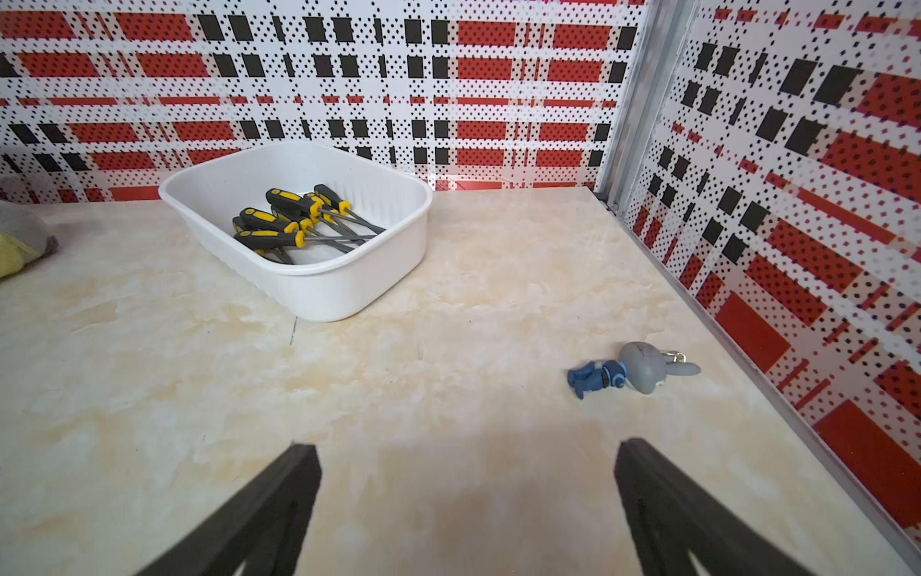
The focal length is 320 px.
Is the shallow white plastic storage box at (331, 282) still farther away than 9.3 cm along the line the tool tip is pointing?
yes

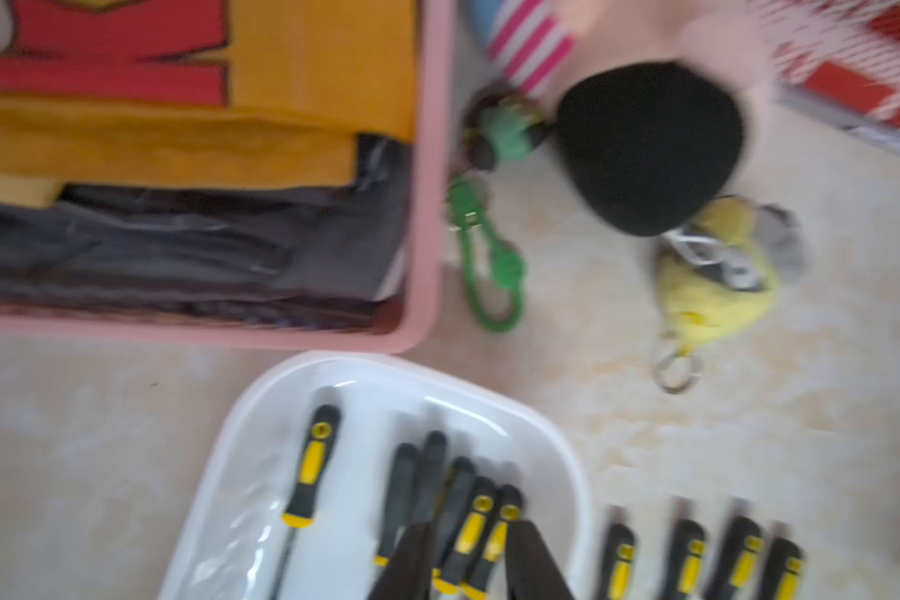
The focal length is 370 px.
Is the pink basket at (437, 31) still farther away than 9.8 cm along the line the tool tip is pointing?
yes

